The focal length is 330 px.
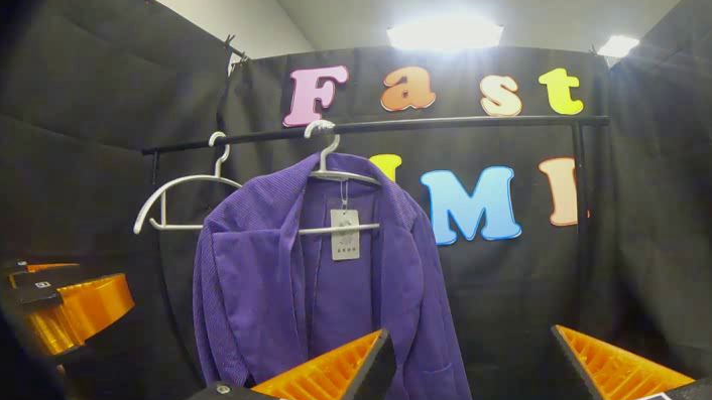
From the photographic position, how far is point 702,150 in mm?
494

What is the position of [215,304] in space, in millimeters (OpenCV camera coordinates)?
(-201, 153, 388)

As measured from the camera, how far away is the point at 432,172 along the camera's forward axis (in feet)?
3.80

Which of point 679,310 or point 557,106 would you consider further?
point 557,106

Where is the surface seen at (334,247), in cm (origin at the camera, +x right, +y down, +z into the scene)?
(-3.8, 8.6, 52.8)

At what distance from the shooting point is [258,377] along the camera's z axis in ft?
1.27

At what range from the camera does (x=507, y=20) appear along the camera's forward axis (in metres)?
2.35

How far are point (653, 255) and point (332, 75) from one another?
1.50m

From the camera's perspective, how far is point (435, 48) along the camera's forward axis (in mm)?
1314

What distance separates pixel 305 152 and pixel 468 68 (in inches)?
31.82

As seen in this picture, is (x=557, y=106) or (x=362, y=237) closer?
(x=362, y=237)

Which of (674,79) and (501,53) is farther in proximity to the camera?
(501,53)

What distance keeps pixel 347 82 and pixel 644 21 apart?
9.493ft

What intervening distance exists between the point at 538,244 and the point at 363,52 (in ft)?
3.94

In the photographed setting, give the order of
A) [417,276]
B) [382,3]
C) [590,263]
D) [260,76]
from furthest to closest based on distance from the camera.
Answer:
[382,3], [260,76], [590,263], [417,276]

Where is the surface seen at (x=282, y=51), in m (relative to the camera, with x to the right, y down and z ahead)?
(-0.814, -1.538, 2.783)

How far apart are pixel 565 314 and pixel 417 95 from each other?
3.730 ft

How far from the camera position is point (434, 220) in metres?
1.11

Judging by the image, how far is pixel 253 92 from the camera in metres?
1.41

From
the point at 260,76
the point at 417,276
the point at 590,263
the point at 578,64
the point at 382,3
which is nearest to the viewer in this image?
the point at 417,276

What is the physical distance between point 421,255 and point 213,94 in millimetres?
1312

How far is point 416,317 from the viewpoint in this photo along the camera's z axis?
0.51 m

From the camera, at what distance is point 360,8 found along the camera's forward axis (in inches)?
98.26
